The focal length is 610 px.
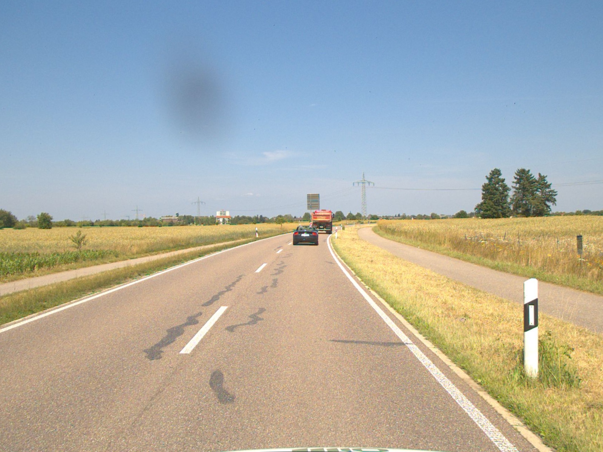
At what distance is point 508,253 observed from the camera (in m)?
27.3

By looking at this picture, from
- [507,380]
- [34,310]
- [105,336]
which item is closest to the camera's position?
[507,380]

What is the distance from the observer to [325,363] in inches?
265

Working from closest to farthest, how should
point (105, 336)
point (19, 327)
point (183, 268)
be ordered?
point (105, 336) → point (19, 327) → point (183, 268)

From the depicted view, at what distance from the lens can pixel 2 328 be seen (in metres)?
8.80

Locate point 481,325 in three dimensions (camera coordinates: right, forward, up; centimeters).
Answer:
(268, 906, -141)

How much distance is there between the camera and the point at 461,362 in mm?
6909

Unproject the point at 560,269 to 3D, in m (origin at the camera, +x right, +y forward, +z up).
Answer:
(9.12, 21.29, -1.45)

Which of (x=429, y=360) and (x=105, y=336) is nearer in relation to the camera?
(x=429, y=360)

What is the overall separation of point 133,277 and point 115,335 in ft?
30.3

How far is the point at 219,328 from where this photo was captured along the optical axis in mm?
8914

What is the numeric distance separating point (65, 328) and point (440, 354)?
5311 millimetres

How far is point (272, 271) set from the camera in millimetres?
19131

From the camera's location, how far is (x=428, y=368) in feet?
21.3

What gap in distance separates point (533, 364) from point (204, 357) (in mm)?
3546

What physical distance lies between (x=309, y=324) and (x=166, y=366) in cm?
311

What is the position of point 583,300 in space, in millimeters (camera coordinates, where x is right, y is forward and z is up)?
(6684, 14361, -1686)

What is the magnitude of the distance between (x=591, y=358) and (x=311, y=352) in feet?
11.1

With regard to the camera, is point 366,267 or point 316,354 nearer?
point 316,354

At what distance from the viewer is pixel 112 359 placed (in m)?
6.88

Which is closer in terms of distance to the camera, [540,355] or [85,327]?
[540,355]

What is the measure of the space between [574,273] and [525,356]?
14320 mm

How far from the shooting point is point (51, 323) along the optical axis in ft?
30.3
